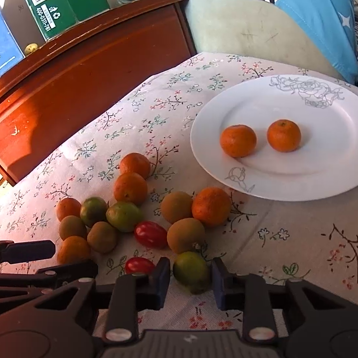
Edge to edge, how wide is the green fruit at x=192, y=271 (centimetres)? Roughly 3.0 centimetres
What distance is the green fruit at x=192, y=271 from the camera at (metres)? Roughly 0.150 metres
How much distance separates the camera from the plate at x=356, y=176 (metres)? Roughly 0.159 metres
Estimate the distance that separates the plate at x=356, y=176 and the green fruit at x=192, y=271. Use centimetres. Roughly 14.7 centimetres
